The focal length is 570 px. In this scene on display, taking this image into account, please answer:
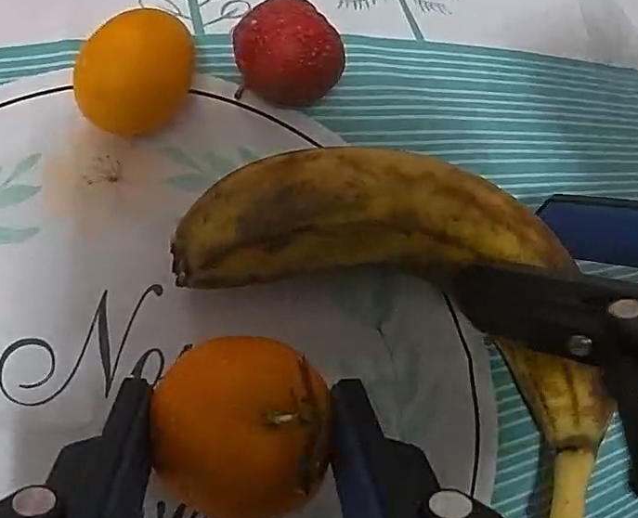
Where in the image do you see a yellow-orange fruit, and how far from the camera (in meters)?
[135,71], 0.129 meters

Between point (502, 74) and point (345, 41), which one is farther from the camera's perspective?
point (502, 74)

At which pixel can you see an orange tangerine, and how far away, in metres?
[240,429], 0.099 metres

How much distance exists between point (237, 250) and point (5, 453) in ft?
0.243

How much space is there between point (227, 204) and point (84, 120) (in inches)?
2.22

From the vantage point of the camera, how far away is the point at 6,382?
0.120m

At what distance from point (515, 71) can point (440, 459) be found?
148 mm

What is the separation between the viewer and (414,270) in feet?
0.528

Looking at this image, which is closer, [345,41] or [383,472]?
[383,472]

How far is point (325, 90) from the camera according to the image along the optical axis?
157mm

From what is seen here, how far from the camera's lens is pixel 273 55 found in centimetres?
14.5

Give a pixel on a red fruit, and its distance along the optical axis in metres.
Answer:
[288, 61], 0.146 metres

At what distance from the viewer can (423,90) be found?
0.189 meters

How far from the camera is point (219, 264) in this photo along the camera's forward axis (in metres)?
0.125

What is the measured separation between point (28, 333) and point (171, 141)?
0.066m

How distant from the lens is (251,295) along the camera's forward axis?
0.483ft

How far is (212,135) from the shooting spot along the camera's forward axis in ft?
0.518

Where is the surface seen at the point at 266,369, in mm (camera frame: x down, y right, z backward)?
(21, -10, -107)

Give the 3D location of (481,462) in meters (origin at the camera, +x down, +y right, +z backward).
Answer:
(0.058, 0.048, -0.154)

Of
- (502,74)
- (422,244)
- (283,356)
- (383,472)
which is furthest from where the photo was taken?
(502,74)
